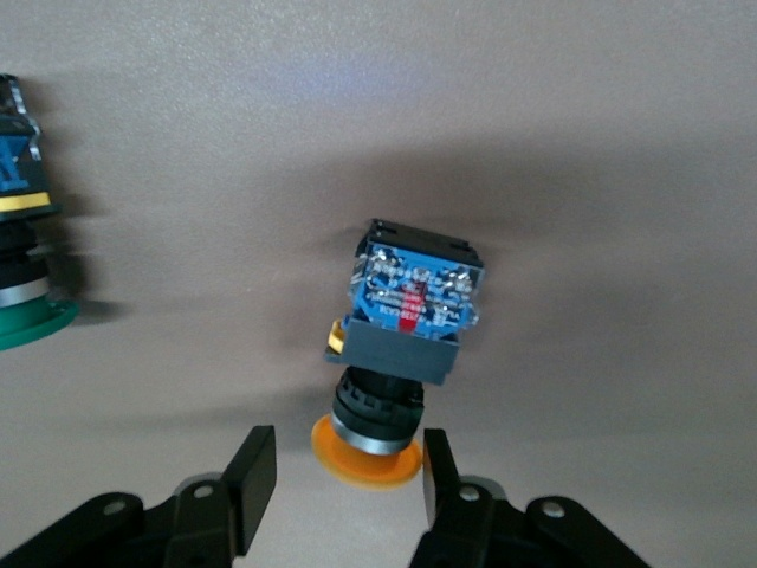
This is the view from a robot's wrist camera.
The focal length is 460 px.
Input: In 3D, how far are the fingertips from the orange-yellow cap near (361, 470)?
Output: approx 1.7 centimetres
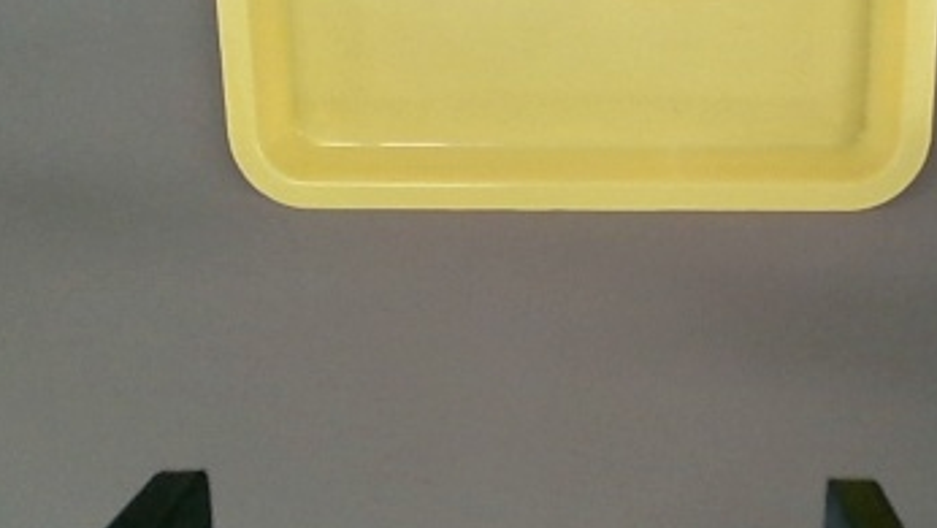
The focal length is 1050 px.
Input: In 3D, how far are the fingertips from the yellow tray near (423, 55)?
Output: approx 37.4 centimetres
